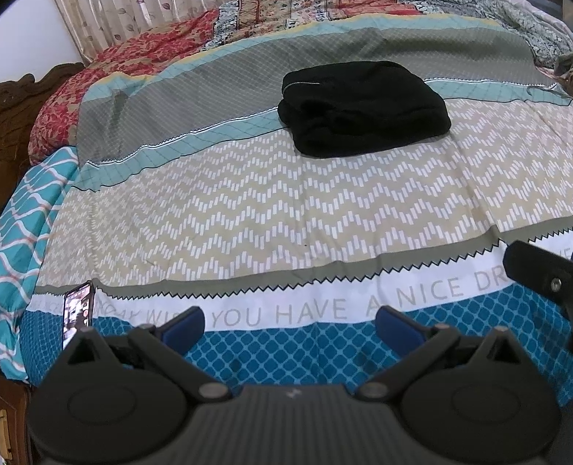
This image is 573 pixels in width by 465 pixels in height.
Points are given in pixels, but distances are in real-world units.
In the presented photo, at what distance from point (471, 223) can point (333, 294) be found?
0.536 ft

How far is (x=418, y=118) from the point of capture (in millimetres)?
308

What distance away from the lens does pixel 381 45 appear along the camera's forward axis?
49.4 centimetres

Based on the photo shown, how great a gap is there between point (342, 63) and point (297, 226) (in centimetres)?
33.1

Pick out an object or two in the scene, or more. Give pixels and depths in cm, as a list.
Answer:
- compact bundle mid-bed (250,213): 33.1 cm
- pants (364,108): 32.2 cm

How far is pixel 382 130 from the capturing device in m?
0.324

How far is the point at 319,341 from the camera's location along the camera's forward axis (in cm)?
21.2

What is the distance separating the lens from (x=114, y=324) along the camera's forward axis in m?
0.259

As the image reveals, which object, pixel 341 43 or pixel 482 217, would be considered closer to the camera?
pixel 482 217

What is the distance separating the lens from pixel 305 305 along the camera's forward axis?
0.238 m

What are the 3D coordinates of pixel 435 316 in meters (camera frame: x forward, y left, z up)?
(0.192, -0.123, -0.069)

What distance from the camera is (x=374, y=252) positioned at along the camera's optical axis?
0.254 m

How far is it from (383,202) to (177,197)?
293 mm

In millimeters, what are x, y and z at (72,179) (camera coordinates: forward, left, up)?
(568, 592, 155)

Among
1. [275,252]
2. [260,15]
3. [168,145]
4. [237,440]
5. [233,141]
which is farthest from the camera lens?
[260,15]

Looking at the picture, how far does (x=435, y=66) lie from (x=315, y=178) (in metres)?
0.429

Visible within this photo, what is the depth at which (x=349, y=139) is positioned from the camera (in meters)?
0.338

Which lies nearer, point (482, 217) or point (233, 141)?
point (482, 217)
